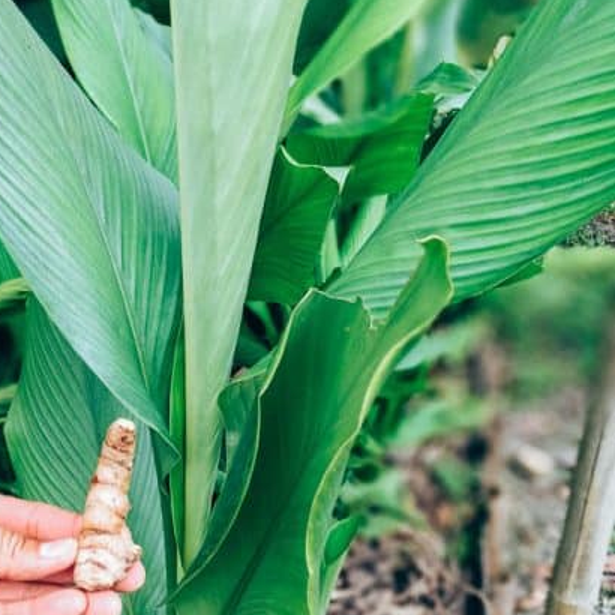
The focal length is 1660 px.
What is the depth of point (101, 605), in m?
0.85
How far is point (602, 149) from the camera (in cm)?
76.7
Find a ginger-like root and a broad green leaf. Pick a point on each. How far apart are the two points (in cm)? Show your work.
Ginger-like root: at (108, 515), depth: about 82.7 cm
Broad green leaf: at (299, 471), depth: about 77.0 cm
Offset across the image: about 9.3 cm
Depth offset = 82.7 - 77.0 = 5.7 cm
Straight-line distance = sqrt(offset across the image^2 + depth offset^2) = sqrt(9.3^2 + 5.7^2) = 10.9 cm
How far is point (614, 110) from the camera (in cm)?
76.1
